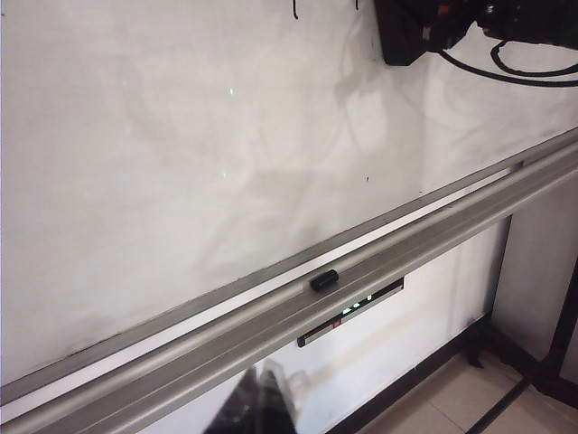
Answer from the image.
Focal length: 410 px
approach-axis distance from the gripper tips to the whiteboard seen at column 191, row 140: 26 cm.
the whiteboard sideways distance from gripper: 8 cm to the left.
